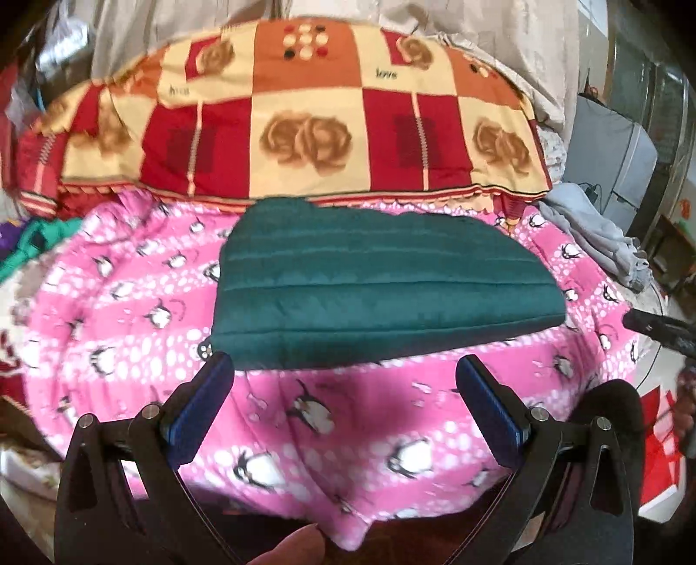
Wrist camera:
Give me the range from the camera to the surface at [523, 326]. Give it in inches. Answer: 11.8
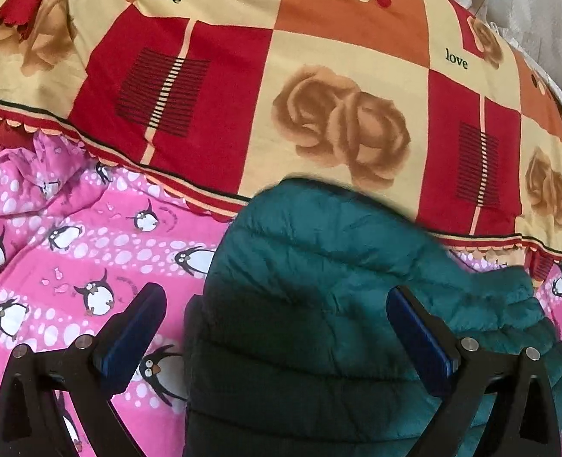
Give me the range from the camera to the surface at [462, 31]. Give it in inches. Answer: 12.2
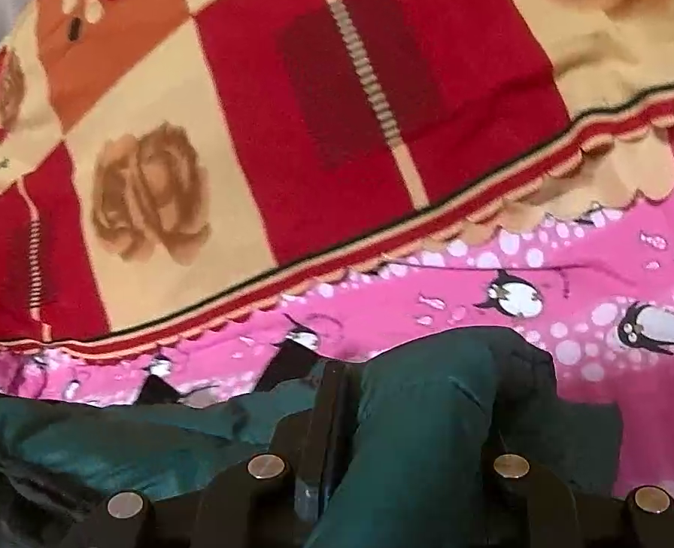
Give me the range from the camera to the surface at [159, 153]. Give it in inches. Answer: 17.9
